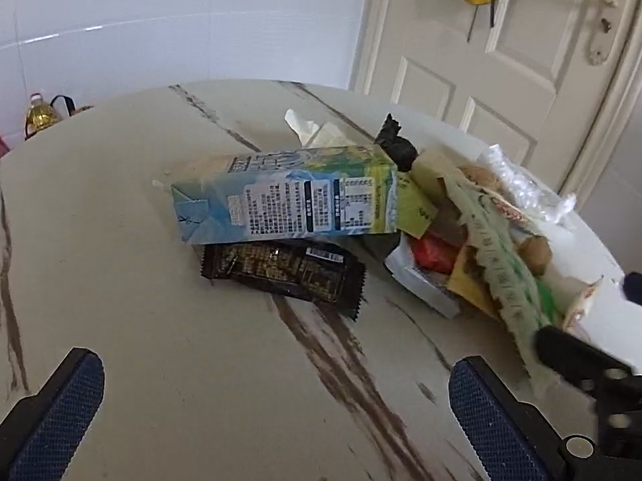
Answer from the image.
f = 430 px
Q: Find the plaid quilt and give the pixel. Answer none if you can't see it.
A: none
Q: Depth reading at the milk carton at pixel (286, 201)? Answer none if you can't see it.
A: 0.276 m
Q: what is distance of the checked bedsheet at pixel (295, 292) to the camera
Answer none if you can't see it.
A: none
